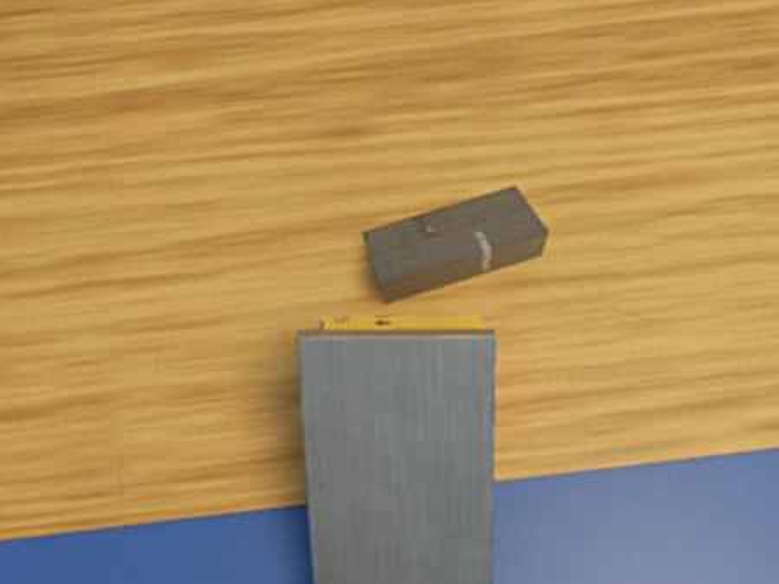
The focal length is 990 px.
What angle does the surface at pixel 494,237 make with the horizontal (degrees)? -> 43
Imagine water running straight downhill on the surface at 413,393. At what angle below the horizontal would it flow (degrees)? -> 38
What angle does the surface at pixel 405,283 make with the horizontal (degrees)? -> 88
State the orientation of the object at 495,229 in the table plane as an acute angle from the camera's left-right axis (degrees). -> 17
